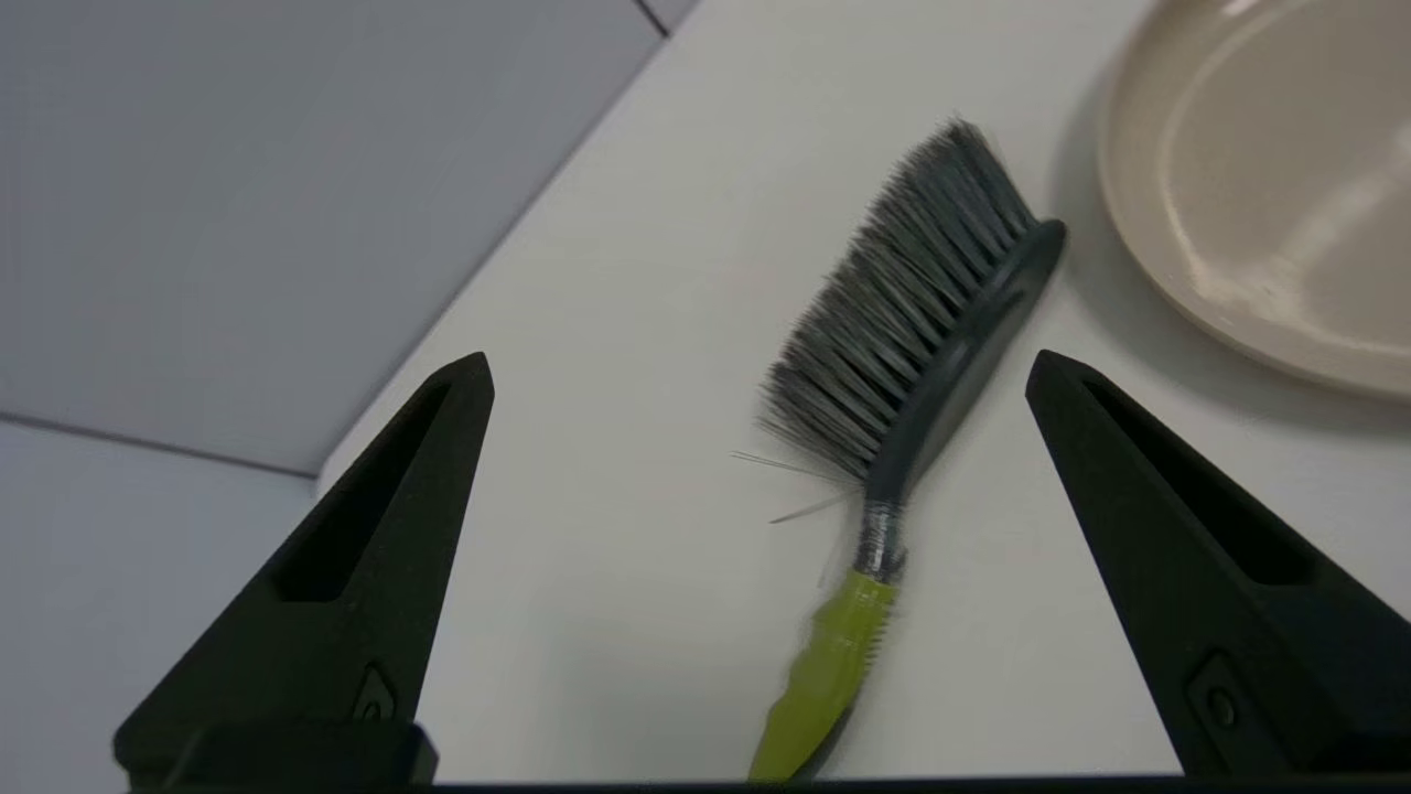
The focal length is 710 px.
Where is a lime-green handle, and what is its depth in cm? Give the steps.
Position in the image: (850, 619)
Endpoints: (790, 668), (854, 698)
Apparent size = sqrt((854 - 790)^2 + (698 - 668)^2) = 71 px
Physical size ≈ 2.7 cm
Depth = focal length * physical size / apparent size = 710 * 2.7 / 71 = 27.0 cm
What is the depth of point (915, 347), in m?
0.28
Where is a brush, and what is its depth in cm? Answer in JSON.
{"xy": [913, 318], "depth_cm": 28.3}
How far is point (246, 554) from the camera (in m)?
0.47
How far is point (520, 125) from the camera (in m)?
0.46
